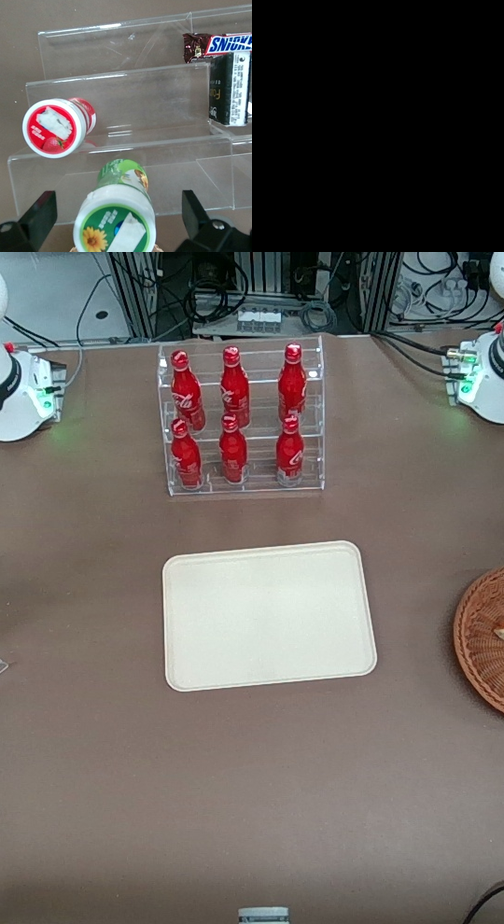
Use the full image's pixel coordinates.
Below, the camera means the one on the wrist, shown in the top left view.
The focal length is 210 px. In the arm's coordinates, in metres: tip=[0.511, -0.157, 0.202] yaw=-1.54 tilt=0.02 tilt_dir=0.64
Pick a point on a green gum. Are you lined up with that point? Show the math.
Green gum: at (115, 219)
Going straight down, the gripper lands at: (120, 192)
Error right in the picture ~ -0.002 m
Error up in the picture ~ -0.008 m
Picture right, in the arm's axes = (cos(yaw), sin(yaw)) = (cos(-1.54), sin(-1.54)) = (0.031, -1.000)
Picture up, in the arm's axes = (-sin(yaw), cos(yaw)) = (1.000, 0.031)
Move = error right * picture right + error up * picture up = -0.002 * (0.031, -1.000) + (-0.008) * (1.000, 0.031) = (-0.008, 0.002) m
New position = tip + move = (0.511, -0.157) + (-0.008, 0.002) = (0.503, -0.155) m
Distance to move = sqrt((-0.008)**2 + 0.002**2) = 0.008 m
Lined up (within 0.02 m)? 0.008 < 0.02, so yes
